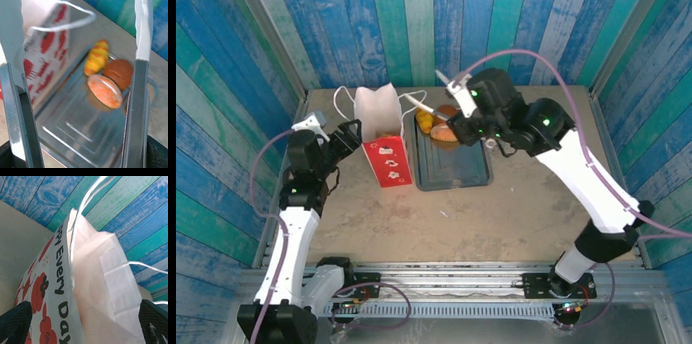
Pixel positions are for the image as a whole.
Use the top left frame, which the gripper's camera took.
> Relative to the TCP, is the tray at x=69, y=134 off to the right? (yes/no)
no
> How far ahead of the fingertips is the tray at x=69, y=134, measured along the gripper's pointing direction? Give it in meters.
0.279
